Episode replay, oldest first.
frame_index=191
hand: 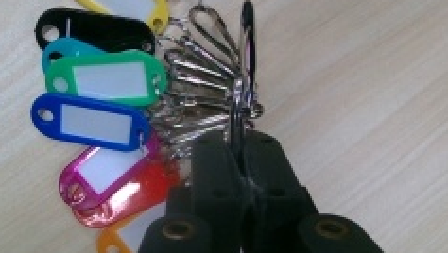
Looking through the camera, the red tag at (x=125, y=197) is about 17.1 cm away.
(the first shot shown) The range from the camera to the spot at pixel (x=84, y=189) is 16.7 cm.
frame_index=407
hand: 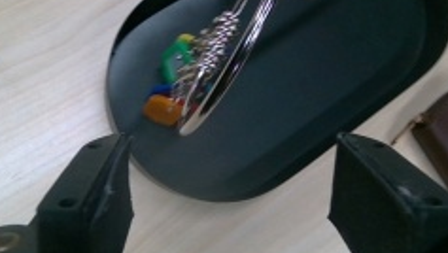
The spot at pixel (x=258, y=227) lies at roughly 29.3 cm from the camera.
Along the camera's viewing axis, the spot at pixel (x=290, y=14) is 32.4 cm out.
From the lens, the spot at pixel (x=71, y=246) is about 6.9 cm away.
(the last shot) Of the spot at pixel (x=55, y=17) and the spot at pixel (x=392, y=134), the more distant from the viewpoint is the spot at pixel (x=392, y=134).
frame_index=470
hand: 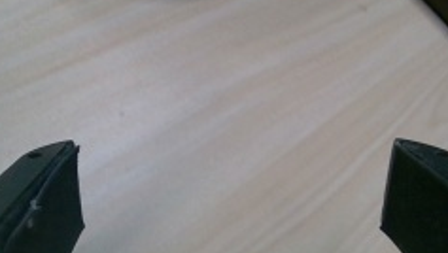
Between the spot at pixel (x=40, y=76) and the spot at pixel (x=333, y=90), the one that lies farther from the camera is the spot at pixel (x=333, y=90).
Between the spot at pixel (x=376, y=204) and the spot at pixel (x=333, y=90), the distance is 6.2 cm.
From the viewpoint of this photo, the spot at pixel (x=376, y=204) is 19.6 cm away.
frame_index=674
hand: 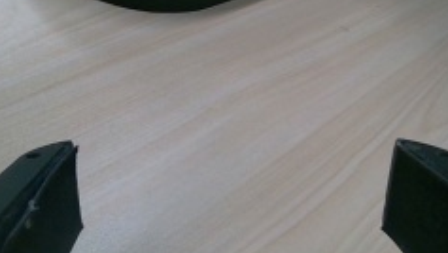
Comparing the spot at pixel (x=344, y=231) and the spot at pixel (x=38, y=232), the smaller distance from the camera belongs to the spot at pixel (x=38, y=232).
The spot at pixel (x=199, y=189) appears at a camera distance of 16.7 cm.
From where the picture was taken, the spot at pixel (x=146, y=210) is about 15.4 cm away.
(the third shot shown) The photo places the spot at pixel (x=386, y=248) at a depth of 18.7 cm.
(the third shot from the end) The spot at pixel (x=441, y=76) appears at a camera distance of 36.7 cm.
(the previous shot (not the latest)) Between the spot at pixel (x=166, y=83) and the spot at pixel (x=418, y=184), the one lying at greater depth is the spot at pixel (x=166, y=83).
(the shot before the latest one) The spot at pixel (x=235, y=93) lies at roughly 19.2 cm from the camera.
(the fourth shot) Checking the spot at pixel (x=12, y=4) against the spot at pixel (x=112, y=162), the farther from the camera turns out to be the spot at pixel (x=12, y=4).
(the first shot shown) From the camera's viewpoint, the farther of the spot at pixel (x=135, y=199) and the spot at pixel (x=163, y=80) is the spot at pixel (x=135, y=199).
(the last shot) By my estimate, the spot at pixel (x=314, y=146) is 20.3 cm from the camera.
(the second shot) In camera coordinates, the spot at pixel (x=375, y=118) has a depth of 33.9 cm.
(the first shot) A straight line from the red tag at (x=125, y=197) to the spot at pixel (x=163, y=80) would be 5.6 cm long.
